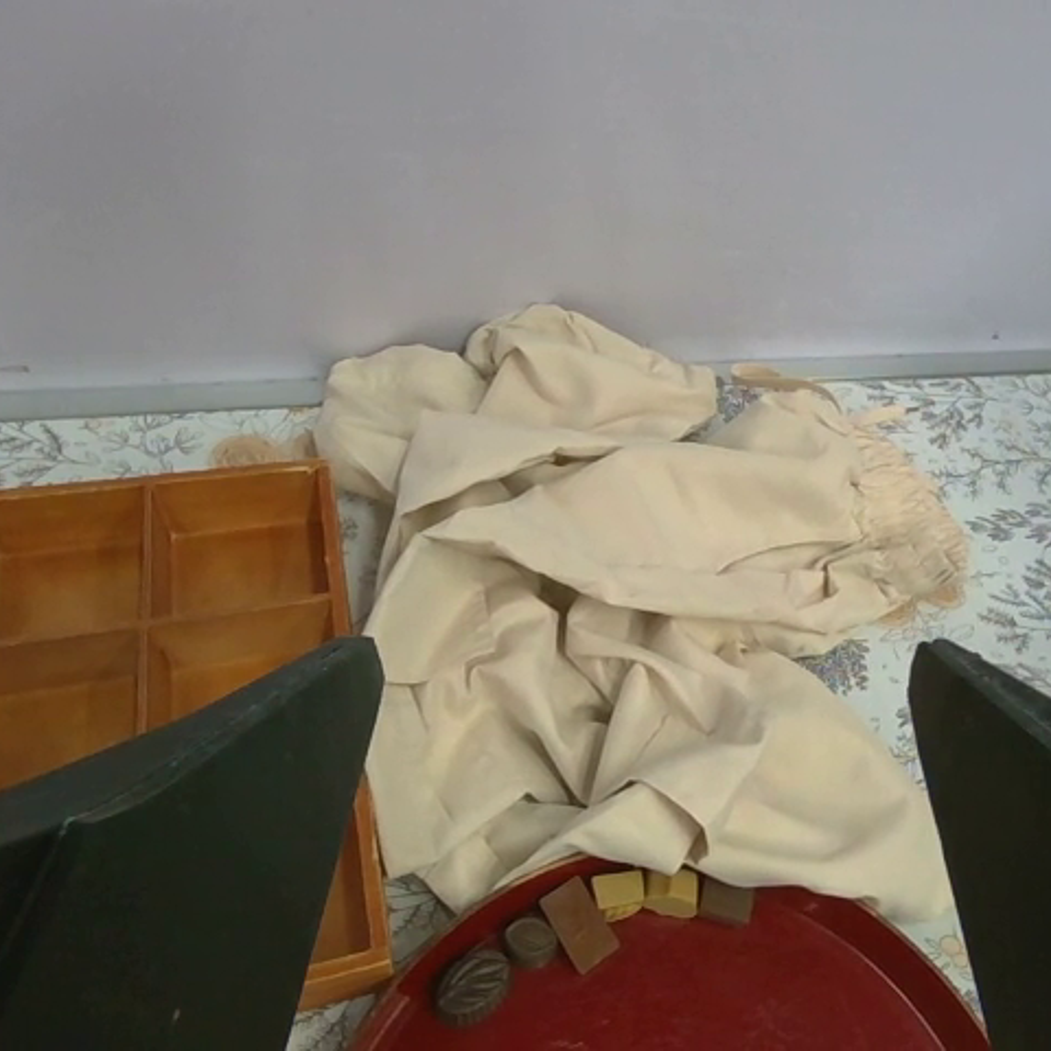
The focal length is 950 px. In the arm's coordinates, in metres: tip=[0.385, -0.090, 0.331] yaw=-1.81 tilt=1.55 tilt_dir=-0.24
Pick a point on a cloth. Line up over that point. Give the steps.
Cloth: pixel (618, 568)
Spot straight below the gripper: (519, 1047)
Offset right in the picture ≈ 0.026 m
Offset up in the picture ≈ 0.206 m
Picture right, in the arm's axes = (cos(yaw), sin(yaw)) = (cos(-1.81), sin(-1.81)) = (-0.237, -0.972)
Picture up, in the arm's axes = (-sin(yaw), cos(yaw)) = (0.972, -0.237)
Move = offset right × picture right + offset up × picture up = 0.026 × (-0.237, -0.972) + 0.206 × (0.972, -0.237) = (0.194, -0.074) m
Target = tip + move = (0.385, -0.090) + (0.194, -0.074) = (0.579, -0.164) m
Length of the move = √(0.194² + (-0.074)²) = 0.208 m
Lined up before moving (within 0.02 m)? 0.208 ≥ 0.02, so no
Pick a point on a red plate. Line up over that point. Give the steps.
Red plate: pixel (813, 979)
Spot straight below the gripper: (519, 1047)
Offset right in the picture ≈ 0.129 m
Offset up in the picture ≈ 0.032 m
Picture right, in the arm's axes = (cos(yaw), sin(yaw)) = (cos(-1.81), sin(-1.81)) = (-0.237, -0.972)
Picture up, in the arm's axes = (-sin(yaw), cos(yaw)) = (0.972, -0.237)
Move = offset right × picture right + offset up × picture up = 0.129 × (-0.237, -0.972) + 0.032 × (0.972, -0.237) = (0.001, -0.133) m
Target = tip + move = (0.385, -0.090) + (0.001, -0.133) = (0.386, -0.223) m
Length of the move = √(0.001² + (-0.133)²) = 0.133 m
Lined up before moving (within 0.02 m)? 0.133 ≥ 0.02, so no
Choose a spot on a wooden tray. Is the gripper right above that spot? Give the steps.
Wooden tray: pixel (64, 607)
Spot straight below the gripper: (519, 1047)
Offset right in the picture ≈ -0.247 m
Offset up in the picture ≈ 0.188 m
Picture right, in the arm's axes = (cos(yaw), sin(yaw)) = (cos(-1.81), sin(-1.81)) = (-0.237, -0.972)
Picture up, in the arm's axes = (-sin(yaw), cos(yaw)) = (0.972, -0.237)
Move = offset right × picture right + offset up × picture up = -0.247 × (-0.237, -0.972) + 0.188 × (0.972, -0.237) = (0.241, 0.196) m
Target = tip + move = (0.385, -0.090) + (0.241, 0.196) = (0.626, 0.106) m
Length of the move = √(0.241² + 0.196²) = 0.311 m
Lined up (within 0.02 m)? 0.311 ≥ 0.02, so no
